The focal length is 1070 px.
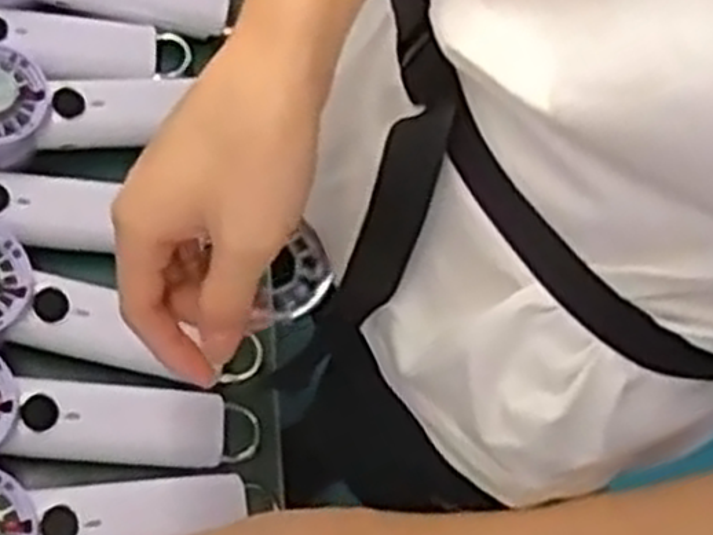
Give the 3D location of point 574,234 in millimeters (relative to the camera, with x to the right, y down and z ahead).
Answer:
(74, -12, 389)

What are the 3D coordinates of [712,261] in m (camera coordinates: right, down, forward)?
(0.109, -0.002, 0.358)

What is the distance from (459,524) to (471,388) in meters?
0.07

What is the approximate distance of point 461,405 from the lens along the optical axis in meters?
0.45

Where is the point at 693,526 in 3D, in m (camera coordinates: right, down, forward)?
(0.125, 0.098, 0.433)

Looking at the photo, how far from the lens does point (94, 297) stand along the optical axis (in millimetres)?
573

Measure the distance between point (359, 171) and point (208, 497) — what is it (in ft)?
0.69

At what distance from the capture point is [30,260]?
574 mm

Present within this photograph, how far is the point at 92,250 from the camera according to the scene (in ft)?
1.97

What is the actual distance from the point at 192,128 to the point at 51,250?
25.2 centimetres

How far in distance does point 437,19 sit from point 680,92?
0.420 ft

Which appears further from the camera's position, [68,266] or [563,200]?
[68,266]

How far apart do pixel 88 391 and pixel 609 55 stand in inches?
13.31

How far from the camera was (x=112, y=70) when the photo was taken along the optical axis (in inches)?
24.73

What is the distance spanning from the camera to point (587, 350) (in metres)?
0.42

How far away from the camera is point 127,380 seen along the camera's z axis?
22.37 inches

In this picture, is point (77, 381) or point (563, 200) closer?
point (563, 200)

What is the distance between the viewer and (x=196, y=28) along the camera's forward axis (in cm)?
66.5

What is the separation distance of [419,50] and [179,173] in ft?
0.39

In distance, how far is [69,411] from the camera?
1.801 feet
